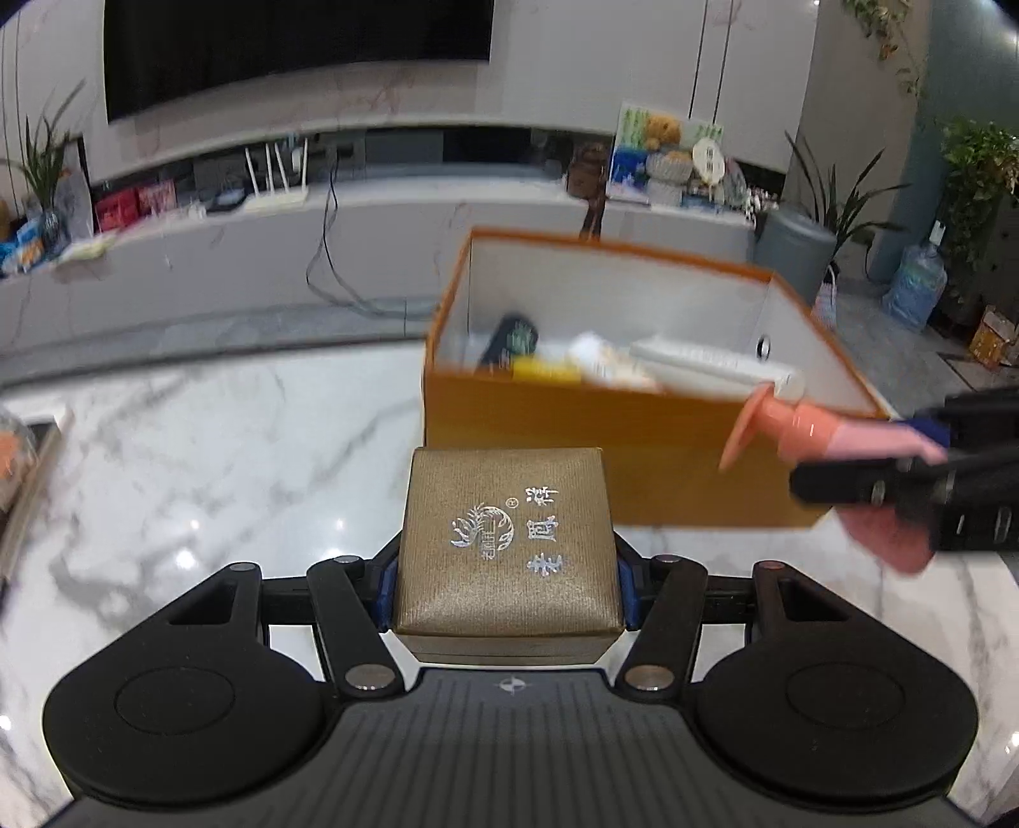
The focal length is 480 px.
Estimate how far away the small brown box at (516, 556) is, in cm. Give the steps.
True size ~ 5.4 cm
Edges: (399, 557), (615, 556)
Apparent size = sqrt((615 - 399)**2 + (557 - 556)**2) = 216 px
Distance from the camera = focal length * true size / apparent size = 480 * 5.4 / 216 = 12.0 cm
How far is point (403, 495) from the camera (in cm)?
31.3
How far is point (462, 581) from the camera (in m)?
0.108
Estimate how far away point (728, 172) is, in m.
1.354
